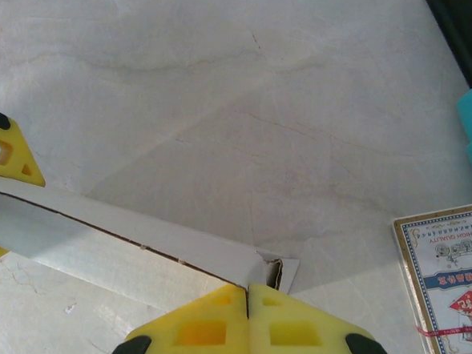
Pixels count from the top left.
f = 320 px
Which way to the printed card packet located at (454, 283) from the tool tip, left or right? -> right
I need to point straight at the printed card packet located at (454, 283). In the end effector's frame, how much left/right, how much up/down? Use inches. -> right by 4.9 in, then down by 2.5 in
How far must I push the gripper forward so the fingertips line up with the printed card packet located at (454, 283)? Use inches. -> 2.9 in
